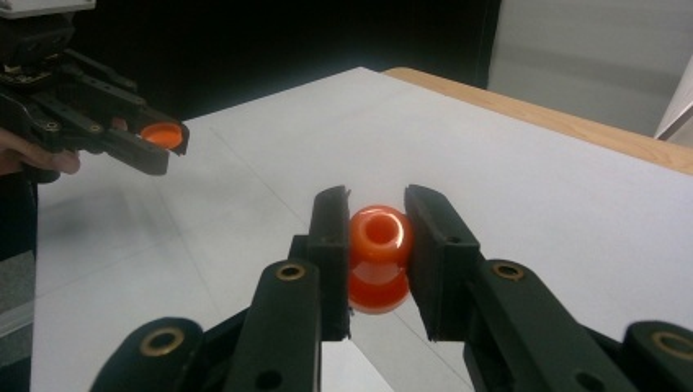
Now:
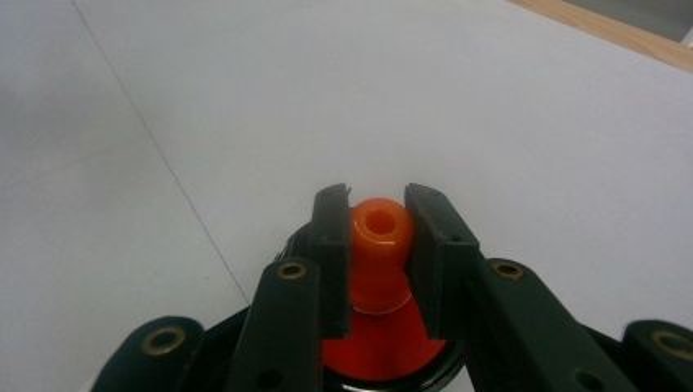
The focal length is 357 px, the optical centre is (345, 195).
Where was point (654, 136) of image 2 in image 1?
[550, 176]
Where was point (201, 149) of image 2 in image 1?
[301, 198]
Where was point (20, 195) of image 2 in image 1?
[218, 223]
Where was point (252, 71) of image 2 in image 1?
[320, 158]
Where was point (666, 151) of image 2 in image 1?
[554, 183]
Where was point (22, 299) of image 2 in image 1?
[235, 262]
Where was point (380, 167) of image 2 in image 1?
[395, 201]
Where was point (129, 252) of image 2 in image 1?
[277, 243]
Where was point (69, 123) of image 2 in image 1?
[229, 191]
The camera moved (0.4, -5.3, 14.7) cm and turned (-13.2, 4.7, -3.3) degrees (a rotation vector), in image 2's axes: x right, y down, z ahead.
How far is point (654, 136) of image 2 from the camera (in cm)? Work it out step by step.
In image 1: (550, 176)
Lens distortion: small
With the camera's turn undone = (550, 176) rotated by (13.2, -4.7, 3.3) degrees = (522, 105)
Shift in x = 522 - 654 = -132 px
Pixels from centre = 522 - 345 = 177 px
Depth = (focal length * move right - pixels from centre * move ahead) / shift = (357 * 0.4 - 177 * 14.7) / (-132) = (142.8 - 2601.9) / (-132) = -2459.1 / (-132) = 18.6 cm
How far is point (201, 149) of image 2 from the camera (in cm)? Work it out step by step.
In image 1: (301, 198)
Lens distortion: small
With the camera's turn undone = (301, 198) rotated by (13.2, -4.7, 3.3) degrees = (272, 110)
Shift in x = 272 - 201 = 71 px
Pixels from centre = 272 - 345 = -73 px
Depth = (focal length * move right - pixels from centre * move ahead) / shift = (357 * 0.4 - (-73) * 14.7) / 71 = (142.8 - (-1073.1)) / 71 = 1215.9 / 71 = 17.1 cm
